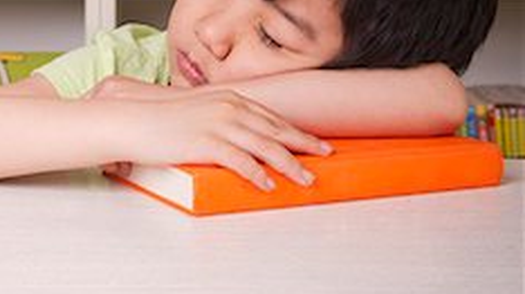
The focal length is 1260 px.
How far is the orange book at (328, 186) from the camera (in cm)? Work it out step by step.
Edge pixels: (138, 191), (502, 154)
True span ~ 23.5 cm
Span in pixels = sqrt((502 - 138)**2 + (191 - 154)**2) = 366 px
Depth = focal length * true span / span in pixels = 1260 * 23.5 / 366 = 80.9 cm
